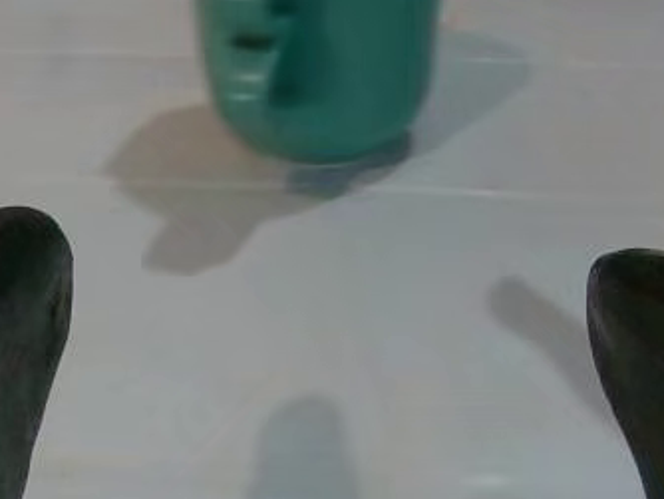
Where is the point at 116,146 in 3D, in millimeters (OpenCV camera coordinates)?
(-75, -36, 276)

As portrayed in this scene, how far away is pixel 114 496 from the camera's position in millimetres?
162

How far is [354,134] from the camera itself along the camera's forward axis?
0.828ft

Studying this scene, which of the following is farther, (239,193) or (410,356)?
(239,193)

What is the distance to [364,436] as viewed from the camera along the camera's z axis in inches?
6.96

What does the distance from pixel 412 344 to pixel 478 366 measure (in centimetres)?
1.6

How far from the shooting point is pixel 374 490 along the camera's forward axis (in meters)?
0.165

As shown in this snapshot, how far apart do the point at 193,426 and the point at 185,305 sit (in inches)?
1.62

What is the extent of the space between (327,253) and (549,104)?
128mm

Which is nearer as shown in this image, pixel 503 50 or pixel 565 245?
pixel 565 245

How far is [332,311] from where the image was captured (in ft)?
0.687

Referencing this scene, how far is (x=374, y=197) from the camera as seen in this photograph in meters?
0.252

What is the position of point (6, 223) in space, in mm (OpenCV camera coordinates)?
(-38, -3, 91)

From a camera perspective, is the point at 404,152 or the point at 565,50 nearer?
the point at 404,152

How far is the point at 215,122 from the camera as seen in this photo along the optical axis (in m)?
0.291

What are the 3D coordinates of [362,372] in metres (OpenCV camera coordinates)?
(0.007, 0.028, 0.192)

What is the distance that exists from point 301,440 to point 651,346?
0.329ft

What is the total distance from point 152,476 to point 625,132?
0.685 ft

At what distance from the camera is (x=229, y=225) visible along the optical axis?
23.9cm

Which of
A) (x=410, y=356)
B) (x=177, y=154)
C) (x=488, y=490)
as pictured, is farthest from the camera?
(x=177, y=154)

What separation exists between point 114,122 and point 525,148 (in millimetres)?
147

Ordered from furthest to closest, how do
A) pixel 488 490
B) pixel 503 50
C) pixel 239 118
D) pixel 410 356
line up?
pixel 503 50, pixel 239 118, pixel 410 356, pixel 488 490

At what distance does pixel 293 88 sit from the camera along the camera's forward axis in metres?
0.234
